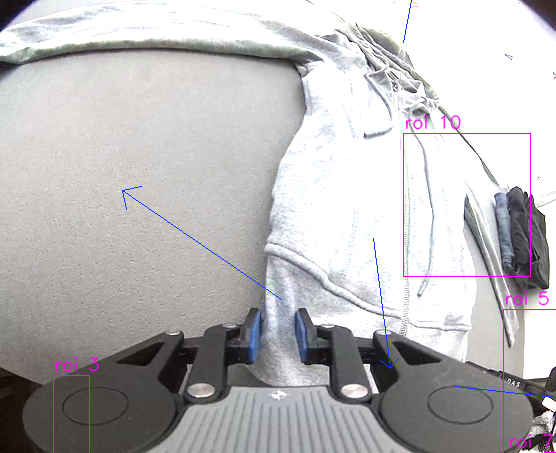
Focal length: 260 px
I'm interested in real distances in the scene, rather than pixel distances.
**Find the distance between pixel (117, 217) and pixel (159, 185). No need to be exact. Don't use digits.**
Four centimetres

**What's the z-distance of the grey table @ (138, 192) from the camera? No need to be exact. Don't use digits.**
Fifteen centimetres

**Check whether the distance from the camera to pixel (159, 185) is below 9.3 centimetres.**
No

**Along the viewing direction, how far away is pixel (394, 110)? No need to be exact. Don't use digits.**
Thirty-six centimetres

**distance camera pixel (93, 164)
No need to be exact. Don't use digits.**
Fourteen centimetres

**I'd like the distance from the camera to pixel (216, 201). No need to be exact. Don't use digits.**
Eighteen centimetres

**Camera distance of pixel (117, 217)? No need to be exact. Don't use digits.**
Fourteen centimetres

